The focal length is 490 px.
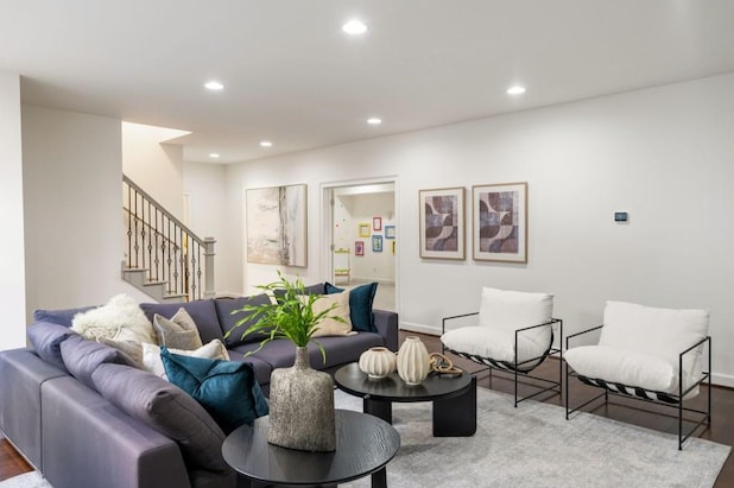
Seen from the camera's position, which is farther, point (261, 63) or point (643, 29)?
point (261, 63)

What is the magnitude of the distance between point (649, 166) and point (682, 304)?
1296 mm

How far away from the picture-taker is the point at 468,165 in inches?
236

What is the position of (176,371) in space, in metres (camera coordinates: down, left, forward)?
(0.52, 0.79, 2.04)

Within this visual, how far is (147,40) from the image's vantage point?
3419 mm

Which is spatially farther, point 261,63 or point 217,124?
point 217,124

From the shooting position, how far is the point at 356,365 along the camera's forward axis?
344 centimetres

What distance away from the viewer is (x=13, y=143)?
4130 mm

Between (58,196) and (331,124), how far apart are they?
127 inches

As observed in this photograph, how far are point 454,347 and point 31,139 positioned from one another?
495cm

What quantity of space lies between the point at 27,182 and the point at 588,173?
588 cm

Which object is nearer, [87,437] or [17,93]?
[87,437]

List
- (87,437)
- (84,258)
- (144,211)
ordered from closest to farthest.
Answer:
(87,437) < (84,258) < (144,211)

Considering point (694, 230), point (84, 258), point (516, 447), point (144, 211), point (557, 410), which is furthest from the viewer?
point (144, 211)

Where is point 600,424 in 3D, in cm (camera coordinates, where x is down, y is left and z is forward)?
(126, -163, 346)

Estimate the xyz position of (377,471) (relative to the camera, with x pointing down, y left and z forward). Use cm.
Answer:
(83, -4, 180)

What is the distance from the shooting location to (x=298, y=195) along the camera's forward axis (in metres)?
8.19

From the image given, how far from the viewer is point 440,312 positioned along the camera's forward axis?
631cm

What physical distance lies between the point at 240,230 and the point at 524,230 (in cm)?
583

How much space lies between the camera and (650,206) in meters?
4.65

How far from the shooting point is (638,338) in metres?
3.62

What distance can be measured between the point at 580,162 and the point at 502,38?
7.09ft

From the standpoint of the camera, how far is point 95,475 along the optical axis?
1928 millimetres
